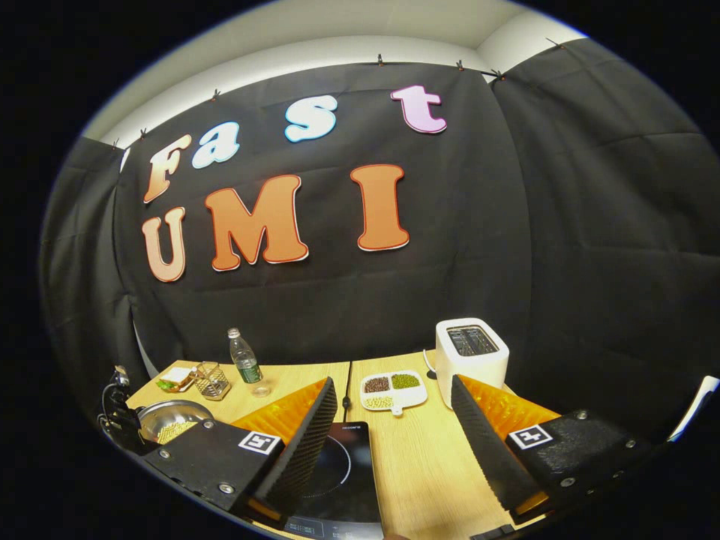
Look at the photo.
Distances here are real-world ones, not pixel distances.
[request] Say how far the spot at (450, 250) is from the spot at (265, 247). A rough figure will do.
[reply] I get 60 centimeters.
[request] Estimate the distance from the camera to the spot at (450, 250). A rough figure will do.
[reply] Maybe 74 centimeters.
[request] Checking: how far is the spot at (555, 365) from my camera right now? A rough figure will do.
[reply] The depth is 58 centimeters.
[request] Tell me how far into the scene the spot at (265, 247) sits, measured from the camera. A rough figure will do.
[reply] It's roughly 74 centimeters from the lens.
[request] Is the spot at (481, 260) at less than 39 centimeters from the camera? Write 1 for yes and 0 for no.
[reply] 0
